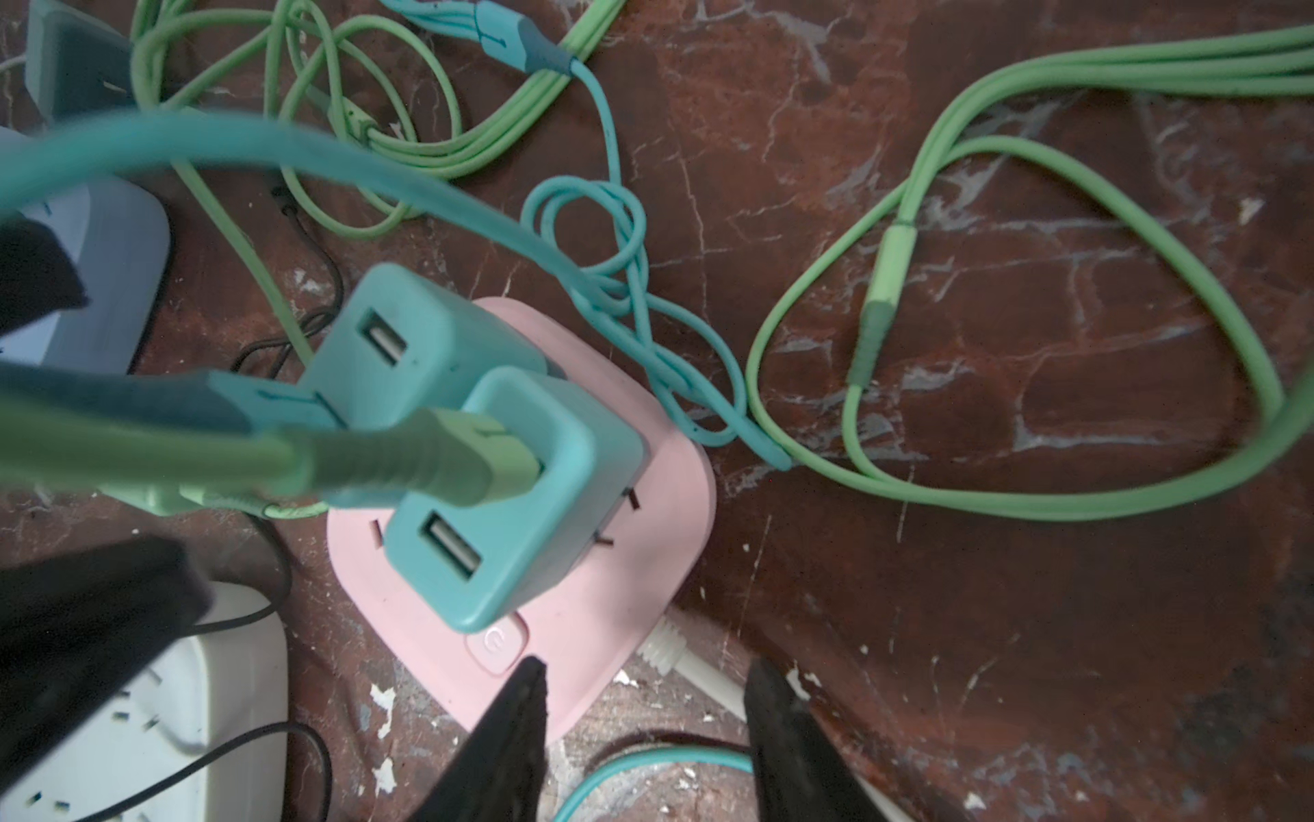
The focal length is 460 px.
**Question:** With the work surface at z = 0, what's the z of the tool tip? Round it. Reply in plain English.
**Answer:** The tool tip's height over the work surface is 2 inches.

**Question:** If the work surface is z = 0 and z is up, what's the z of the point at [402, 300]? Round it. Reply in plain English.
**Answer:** Measured up from the work surface, the point at [402, 300] is at 3 inches.

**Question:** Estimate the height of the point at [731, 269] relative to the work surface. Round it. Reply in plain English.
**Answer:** Relative to the work surface, the height of the point at [731, 269] is 0 inches.

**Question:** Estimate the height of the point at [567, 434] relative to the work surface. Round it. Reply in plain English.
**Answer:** The point at [567, 434] is 3 inches above the work surface.

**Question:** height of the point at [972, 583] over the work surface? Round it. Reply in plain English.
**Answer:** Relative to the work surface, the height of the point at [972, 583] is 0 inches.

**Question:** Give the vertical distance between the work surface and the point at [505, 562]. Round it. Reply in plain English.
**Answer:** Relative to the work surface, the height of the point at [505, 562] is 3 inches.

